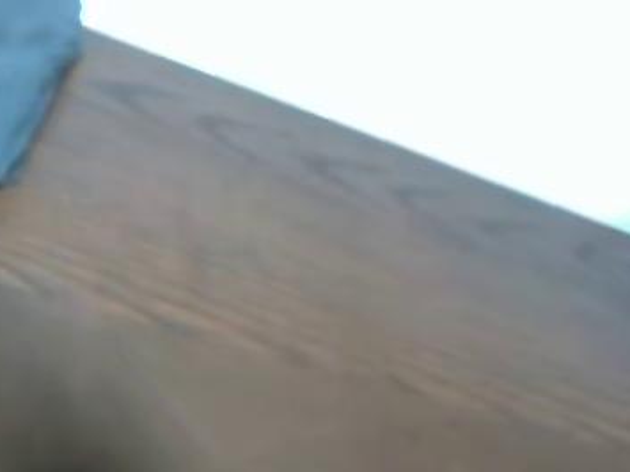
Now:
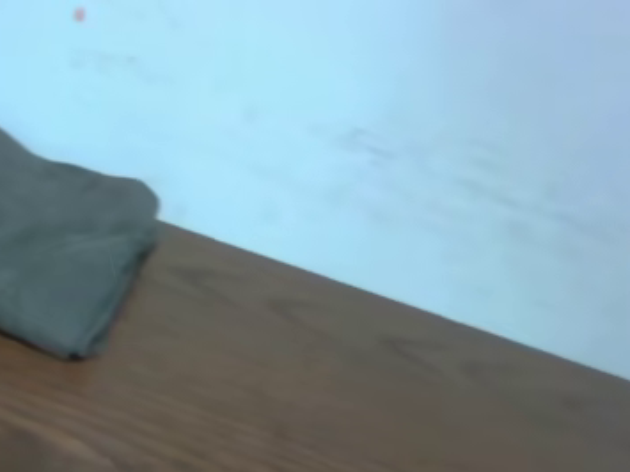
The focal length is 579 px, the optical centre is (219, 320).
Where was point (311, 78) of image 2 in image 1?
out of view
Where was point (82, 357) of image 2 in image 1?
[1, 185]
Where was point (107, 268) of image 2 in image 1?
[23, 87]
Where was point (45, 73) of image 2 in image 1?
out of view
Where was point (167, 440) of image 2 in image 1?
[88, 266]
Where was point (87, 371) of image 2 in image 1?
[7, 198]
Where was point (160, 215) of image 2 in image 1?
[85, 21]
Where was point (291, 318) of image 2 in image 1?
[221, 139]
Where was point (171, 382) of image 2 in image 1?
[93, 208]
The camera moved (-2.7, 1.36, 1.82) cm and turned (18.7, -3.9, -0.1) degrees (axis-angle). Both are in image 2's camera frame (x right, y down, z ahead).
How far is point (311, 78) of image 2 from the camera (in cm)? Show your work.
Match in image 1: out of view, so can't triangulate
Depth by eye: about 53.3 cm
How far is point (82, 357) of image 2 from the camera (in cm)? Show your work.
Match in image 1: (1, 185)
Lens distortion: small
Corrected for the turn = (1, 185) rotated by (-18.7, 3.9, 0.1) degrees = (49, 377)
Disparity in x = 49 - 82 = -33 px
Pixels from centre = 49 - 219 = -170 px
Depth = (focal length * move right - pixels from centre * move ahead) / disparity = (579 * (-2.7) - (-170) * 1.82) / (-33) = (-1563.3 - (-309.4)) / (-33) = -1253.9 / (-33) = 38.0 cm
